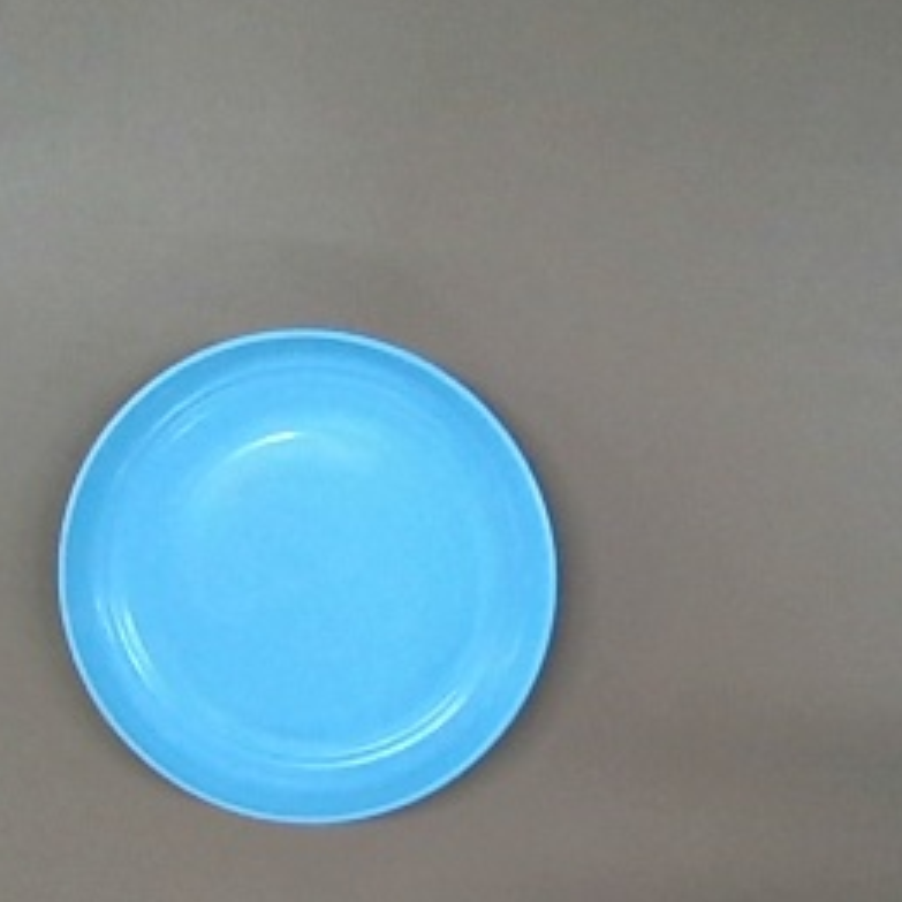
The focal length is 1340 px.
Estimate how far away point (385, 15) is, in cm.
51.4
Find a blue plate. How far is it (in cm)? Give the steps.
Location: (309, 578)
Endpoints: (57, 577), (558, 577)
Size in the image = 558 - 57 = 501 px
Physical size: about 20.0 cm
Depth = focal length * physical size / size in the image = 1340 * 20.0 / 501 = 53.5 cm
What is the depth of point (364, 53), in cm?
51.7
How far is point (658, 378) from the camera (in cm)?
53.8
